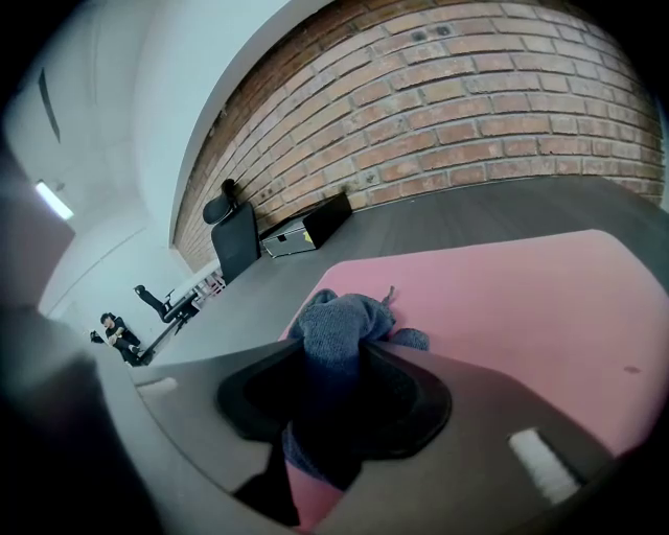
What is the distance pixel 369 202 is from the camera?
0.501 m

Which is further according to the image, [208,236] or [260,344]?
[208,236]

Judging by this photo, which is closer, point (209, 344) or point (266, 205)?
point (209, 344)

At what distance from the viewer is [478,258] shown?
0.139m

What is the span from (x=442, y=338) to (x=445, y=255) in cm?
11.2

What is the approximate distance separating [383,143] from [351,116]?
12.6cm

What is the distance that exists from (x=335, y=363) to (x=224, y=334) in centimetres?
24.3

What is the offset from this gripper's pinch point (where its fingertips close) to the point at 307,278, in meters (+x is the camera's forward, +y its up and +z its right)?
(0.166, 0.023, -0.036)

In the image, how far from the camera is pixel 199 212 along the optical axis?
112.3 centimetres

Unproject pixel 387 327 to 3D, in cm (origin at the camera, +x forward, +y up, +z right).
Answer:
(10.9, -5.0, 4.1)

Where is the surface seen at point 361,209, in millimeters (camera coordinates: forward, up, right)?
(529, 181, 100)

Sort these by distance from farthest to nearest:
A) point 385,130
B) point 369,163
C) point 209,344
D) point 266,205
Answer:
point 266,205, point 369,163, point 385,130, point 209,344

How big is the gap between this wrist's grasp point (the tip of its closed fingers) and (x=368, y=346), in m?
0.035

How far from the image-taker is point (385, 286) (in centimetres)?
17.5

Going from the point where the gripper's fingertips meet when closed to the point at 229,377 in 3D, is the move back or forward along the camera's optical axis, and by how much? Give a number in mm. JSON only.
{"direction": "back", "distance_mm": 62}

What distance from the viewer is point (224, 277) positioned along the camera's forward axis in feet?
2.954

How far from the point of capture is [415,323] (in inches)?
4.72

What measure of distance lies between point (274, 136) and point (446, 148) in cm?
58.9

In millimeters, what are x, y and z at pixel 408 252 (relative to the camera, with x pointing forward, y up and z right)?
(213, 13, 109)

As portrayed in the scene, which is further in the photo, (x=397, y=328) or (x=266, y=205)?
(x=266, y=205)

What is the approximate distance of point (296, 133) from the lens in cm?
45.6

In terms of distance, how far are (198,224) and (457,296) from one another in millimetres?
1911

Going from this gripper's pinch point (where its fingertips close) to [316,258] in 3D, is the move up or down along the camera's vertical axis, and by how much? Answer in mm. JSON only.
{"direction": "up", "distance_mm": 58}

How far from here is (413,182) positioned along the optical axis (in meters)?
0.404

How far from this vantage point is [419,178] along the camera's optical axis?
389 millimetres

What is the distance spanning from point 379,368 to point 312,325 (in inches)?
1.88

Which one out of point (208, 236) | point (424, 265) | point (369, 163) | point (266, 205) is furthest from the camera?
point (208, 236)
